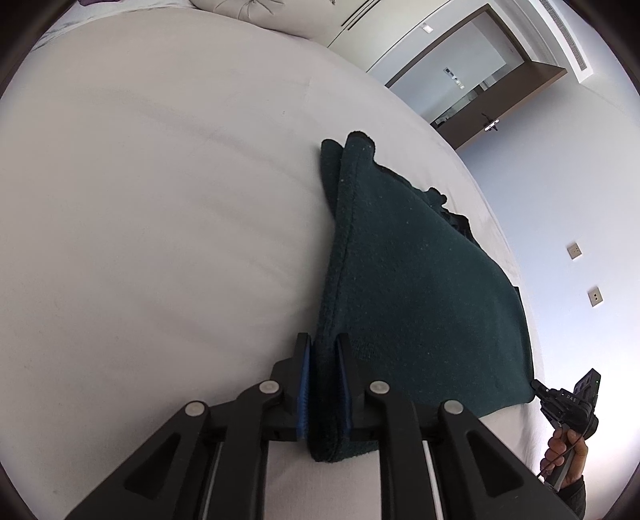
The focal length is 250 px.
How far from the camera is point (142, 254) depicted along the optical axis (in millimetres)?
71

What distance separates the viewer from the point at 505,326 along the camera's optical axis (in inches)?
8.57

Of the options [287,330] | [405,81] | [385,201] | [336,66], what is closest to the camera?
[287,330]

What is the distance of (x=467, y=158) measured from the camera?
1466 mm

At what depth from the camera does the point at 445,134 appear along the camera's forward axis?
1604 millimetres

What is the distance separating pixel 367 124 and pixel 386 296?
0.272 metres

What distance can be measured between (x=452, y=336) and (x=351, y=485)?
0.382ft

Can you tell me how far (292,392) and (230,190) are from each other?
0.303ft

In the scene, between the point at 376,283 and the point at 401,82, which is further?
the point at 401,82

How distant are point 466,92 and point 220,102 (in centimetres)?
322.5

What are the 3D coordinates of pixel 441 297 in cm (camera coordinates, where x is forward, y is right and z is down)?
(15.6, 8.3, 1.5)

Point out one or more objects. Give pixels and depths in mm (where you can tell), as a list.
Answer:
- open doorway (476,84)
- white bed sheet (160,224): 80 mm
- dark green fleece garment (412,296): 140 mm

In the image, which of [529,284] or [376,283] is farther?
[529,284]

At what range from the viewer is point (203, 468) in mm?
45

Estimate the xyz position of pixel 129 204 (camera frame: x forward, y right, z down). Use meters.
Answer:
(0.074, -0.078, -0.029)

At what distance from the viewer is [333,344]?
101 millimetres

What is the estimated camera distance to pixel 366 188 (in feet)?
0.512

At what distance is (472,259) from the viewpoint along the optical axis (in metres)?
0.213
